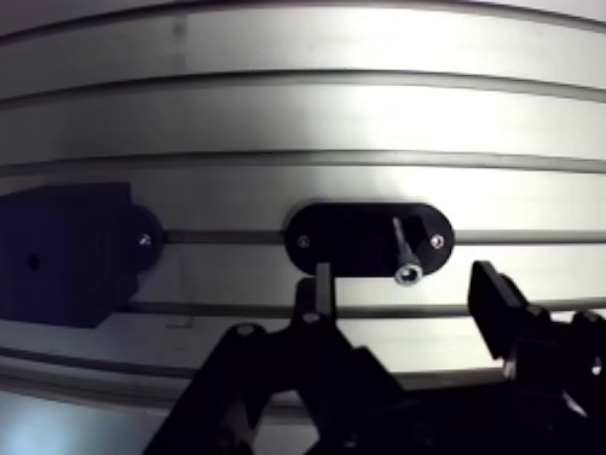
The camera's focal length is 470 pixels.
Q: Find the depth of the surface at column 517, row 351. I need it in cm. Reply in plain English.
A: From where the picture was taken, the surface at column 517, row 351 is about 10.9cm away.
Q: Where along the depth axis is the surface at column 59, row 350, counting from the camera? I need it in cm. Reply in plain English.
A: The camera sees the surface at column 59, row 350 at a depth of 32.0cm.
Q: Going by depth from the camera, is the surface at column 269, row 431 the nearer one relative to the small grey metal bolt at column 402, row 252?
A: No
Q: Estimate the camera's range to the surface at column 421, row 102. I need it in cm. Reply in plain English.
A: From the viewpoint of this photo, the surface at column 421, row 102 is 27.1cm away.
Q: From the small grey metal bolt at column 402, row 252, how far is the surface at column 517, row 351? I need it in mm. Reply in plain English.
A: The distance from the small grey metal bolt at column 402, row 252 to the surface at column 517, row 351 is 139mm.
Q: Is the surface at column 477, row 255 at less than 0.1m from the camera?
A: No
